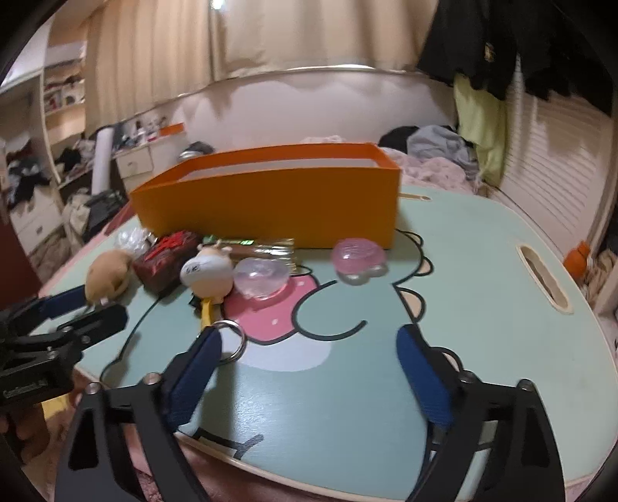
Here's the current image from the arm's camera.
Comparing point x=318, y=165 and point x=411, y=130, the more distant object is point x=411, y=130.
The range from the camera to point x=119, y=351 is 113 millimeters.
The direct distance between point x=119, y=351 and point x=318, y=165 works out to 267 millimeters.
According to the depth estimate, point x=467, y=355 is 105 millimeters from the camera.
